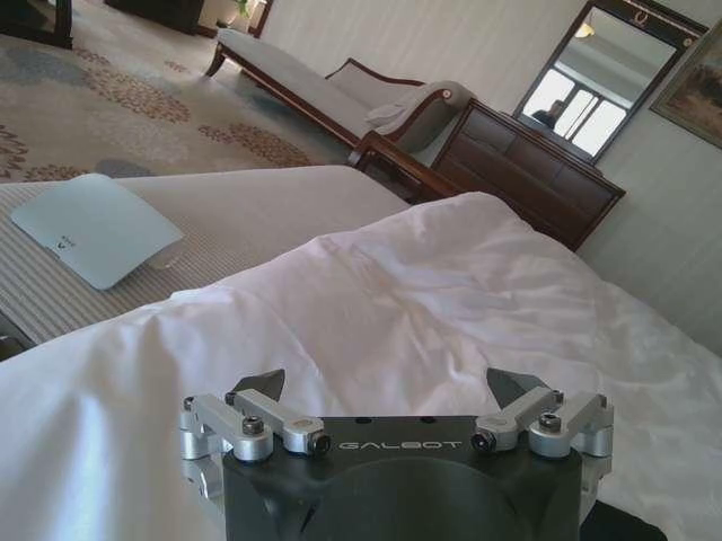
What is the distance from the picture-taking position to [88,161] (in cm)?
165.5

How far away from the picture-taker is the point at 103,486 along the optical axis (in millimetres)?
243

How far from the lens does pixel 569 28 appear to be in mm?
2972

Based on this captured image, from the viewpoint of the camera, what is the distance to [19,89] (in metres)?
1.824

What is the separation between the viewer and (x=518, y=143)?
9.454 ft

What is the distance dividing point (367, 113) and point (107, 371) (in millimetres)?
3143

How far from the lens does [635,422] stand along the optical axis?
683 mm

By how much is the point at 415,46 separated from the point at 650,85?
165.0 centimetres

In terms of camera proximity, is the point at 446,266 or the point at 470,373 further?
the point at 446,266

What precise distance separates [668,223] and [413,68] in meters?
2.168

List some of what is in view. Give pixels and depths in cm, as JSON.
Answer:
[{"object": "white duvet", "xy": [371, 303], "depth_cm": 55.7}]

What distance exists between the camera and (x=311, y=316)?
0.451 m

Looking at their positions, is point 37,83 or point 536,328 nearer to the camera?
point 536,328

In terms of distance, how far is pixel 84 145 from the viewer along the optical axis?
173.4 centimetres

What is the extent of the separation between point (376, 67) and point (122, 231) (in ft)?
11.104

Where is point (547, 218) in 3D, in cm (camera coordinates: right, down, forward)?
(121.4, -38.7, 291.3)

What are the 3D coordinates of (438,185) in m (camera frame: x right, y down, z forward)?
(0.292, -0.354, 1.720)

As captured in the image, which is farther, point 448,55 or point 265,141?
point 448,55
